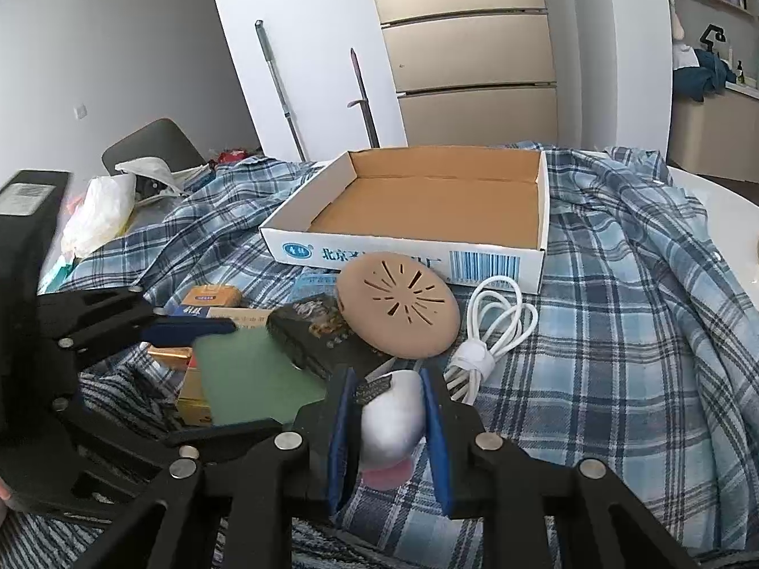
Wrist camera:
Q1. Give the pixel coordinates of the shallow cardboard tray. Not visible? Then just say null.
A1. column 412, row 252

Q2. Where in the image can you see the blue plaid cloth? Not visible? Then just say null.
A2. column 639, row 337

